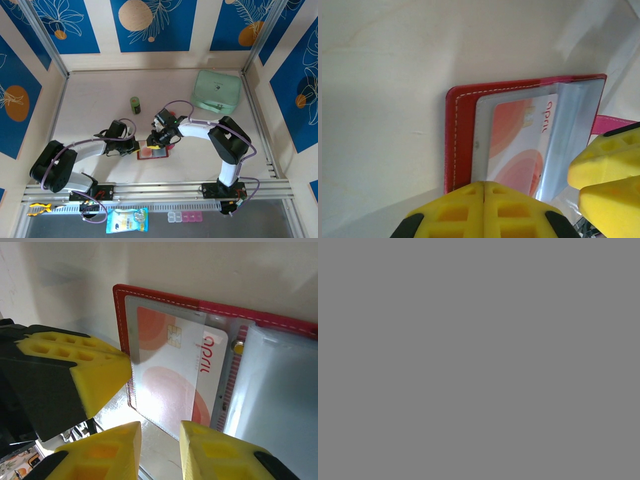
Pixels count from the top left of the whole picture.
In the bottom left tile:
Q: How far in front of the end effector tip, along its axis, is the white credit card at (174, 370)? [centimetres] Tell me briefly.
A: 2.6 cm from the fingertips.
Q: Gripper needs to face the white credit card at (174, 370). What's the shift across and up/down? [centimetres] Answer in a sentence.
A: Translate 0.7 cm to the right and 1.8 cm up.
